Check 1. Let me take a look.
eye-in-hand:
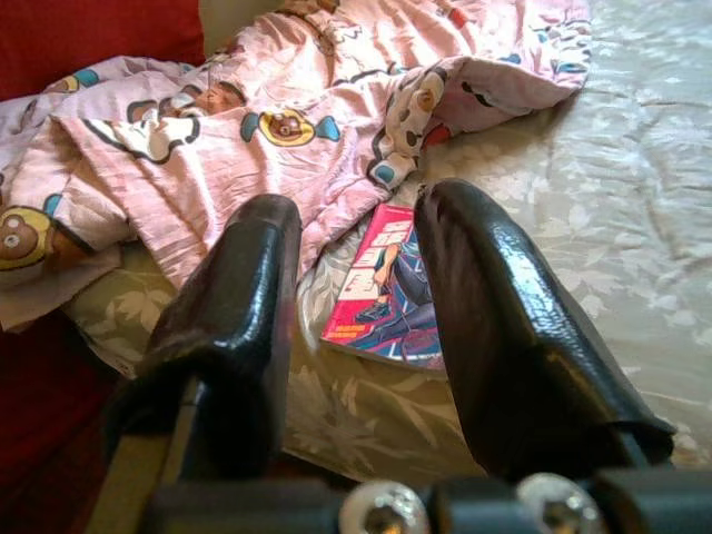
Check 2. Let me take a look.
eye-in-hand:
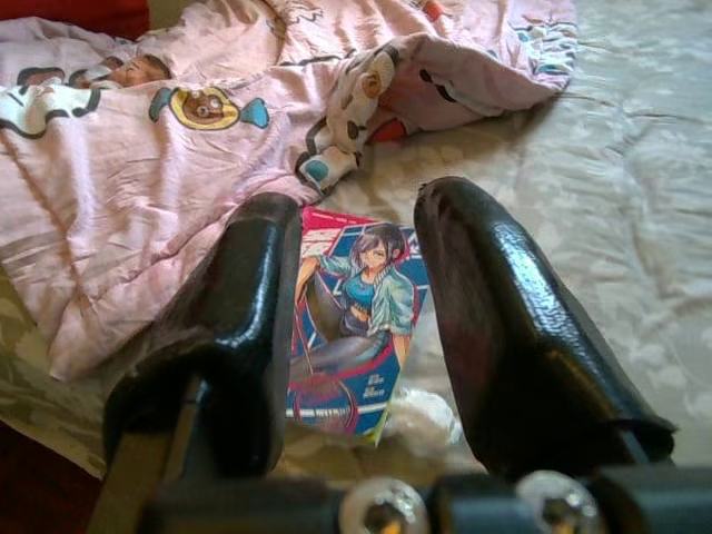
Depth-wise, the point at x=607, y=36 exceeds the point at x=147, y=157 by 319 mm.
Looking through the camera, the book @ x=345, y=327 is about 354 mm away.
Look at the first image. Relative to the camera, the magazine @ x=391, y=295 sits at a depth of 472 mm.
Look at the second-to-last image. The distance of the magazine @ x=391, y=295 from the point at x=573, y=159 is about 352 mm.
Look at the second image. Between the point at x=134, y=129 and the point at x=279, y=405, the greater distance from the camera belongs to the point at x=134, y=129.
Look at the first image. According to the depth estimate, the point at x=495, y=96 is 627 mm from the camera.
